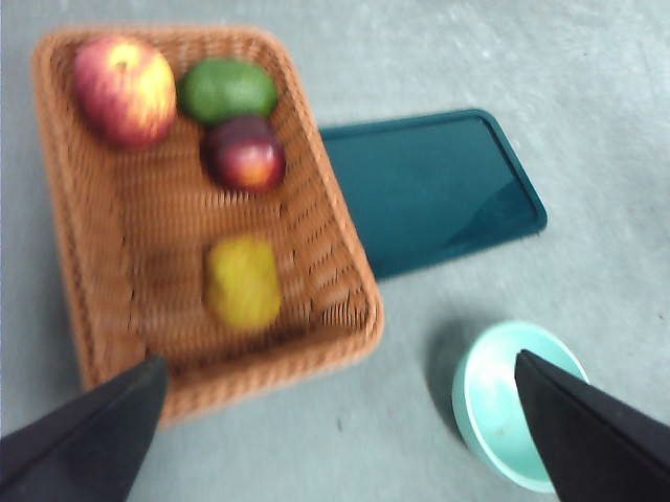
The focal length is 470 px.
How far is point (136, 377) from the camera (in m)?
0.108
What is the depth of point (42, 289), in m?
0.341
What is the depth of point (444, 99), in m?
0.558
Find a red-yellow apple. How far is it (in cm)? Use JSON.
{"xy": [124, 78], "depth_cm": 33.9}
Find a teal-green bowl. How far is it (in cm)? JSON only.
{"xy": [485, 396], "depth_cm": 42.0}
